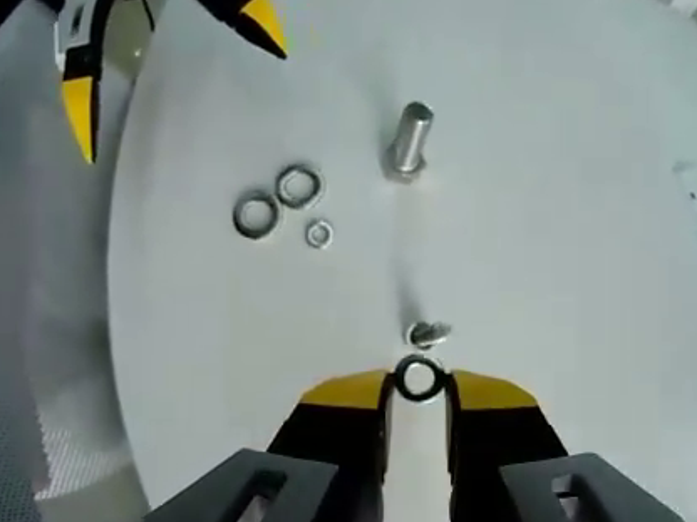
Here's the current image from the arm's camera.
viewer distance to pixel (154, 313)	9 in.
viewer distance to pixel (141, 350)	9 in.
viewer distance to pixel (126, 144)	10 in.
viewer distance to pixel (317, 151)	10 in.
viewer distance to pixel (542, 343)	9 in.
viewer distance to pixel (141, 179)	10 in.
